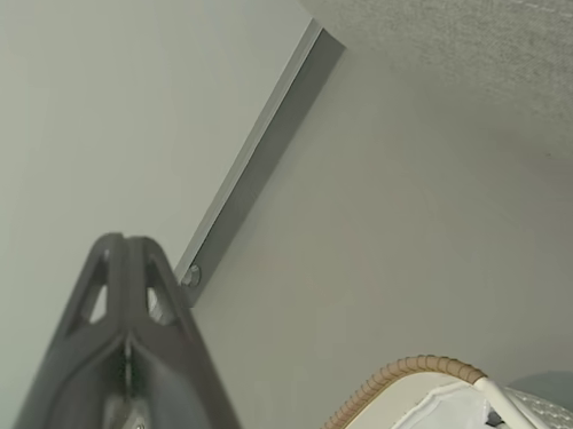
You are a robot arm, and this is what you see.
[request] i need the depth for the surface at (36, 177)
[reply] ~68.0cm.
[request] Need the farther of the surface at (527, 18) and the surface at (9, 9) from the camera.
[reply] The surface at (9, 9).
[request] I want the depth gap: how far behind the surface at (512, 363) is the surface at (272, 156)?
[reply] ~27.4cm.
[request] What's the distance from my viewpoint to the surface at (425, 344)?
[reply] ~62.8cm.
